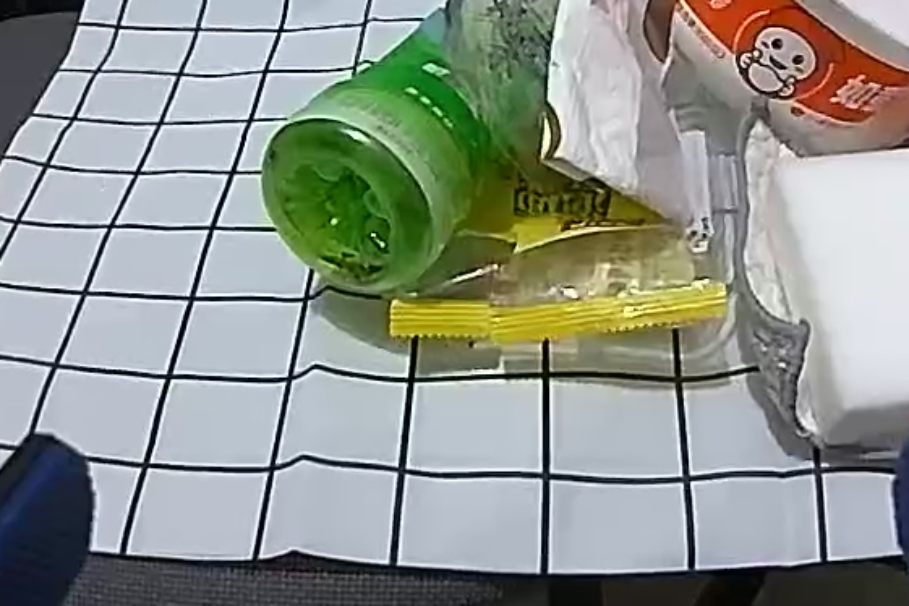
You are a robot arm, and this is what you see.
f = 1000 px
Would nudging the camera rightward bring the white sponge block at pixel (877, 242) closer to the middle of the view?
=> yes
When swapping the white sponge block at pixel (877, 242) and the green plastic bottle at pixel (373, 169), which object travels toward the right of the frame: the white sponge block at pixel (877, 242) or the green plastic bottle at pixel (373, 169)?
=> the green plastic bottle
